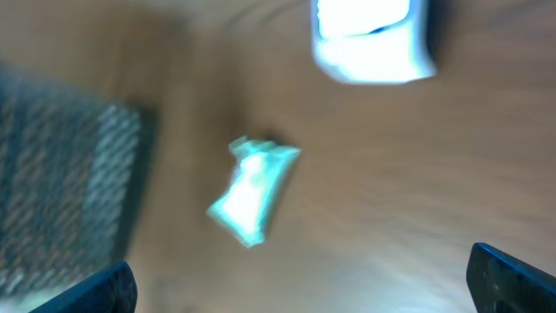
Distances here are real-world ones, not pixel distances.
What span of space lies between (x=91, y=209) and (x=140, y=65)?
1.134 ft

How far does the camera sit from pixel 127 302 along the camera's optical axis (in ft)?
0.304

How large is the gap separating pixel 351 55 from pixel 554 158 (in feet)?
0.574

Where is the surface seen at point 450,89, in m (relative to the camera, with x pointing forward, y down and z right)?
(0.291, -0.061, 0.155)

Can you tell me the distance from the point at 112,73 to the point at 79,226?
45.2 cm

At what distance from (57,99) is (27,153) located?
0.100 metres

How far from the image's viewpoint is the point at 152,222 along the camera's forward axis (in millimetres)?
652

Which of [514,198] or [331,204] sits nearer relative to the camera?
[514,198]

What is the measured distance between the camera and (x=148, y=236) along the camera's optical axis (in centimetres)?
65.6

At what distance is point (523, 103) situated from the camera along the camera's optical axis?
0.251 metres

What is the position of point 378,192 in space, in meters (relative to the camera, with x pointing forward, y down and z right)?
(0.328, 0.036, 0.101)

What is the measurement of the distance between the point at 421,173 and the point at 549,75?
0.121 m

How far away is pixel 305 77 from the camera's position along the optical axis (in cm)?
41.5

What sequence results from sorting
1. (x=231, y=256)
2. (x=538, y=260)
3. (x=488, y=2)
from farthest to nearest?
(x=231, y=256)
(x=488, y=2)
(x=538, y=260)

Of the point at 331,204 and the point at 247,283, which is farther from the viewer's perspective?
the point at 247,283

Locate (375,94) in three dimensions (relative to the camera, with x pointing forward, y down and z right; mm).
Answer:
(343, -65, 103)

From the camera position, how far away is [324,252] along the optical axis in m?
0.365

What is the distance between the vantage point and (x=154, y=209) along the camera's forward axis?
25.65 inches

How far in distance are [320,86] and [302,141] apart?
7.0 centimetres

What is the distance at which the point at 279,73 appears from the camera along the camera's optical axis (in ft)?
1.473

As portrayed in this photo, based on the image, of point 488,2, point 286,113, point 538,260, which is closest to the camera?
point 538,260

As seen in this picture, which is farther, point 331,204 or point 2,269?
point 2,269

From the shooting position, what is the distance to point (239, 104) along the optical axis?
1.650 ft
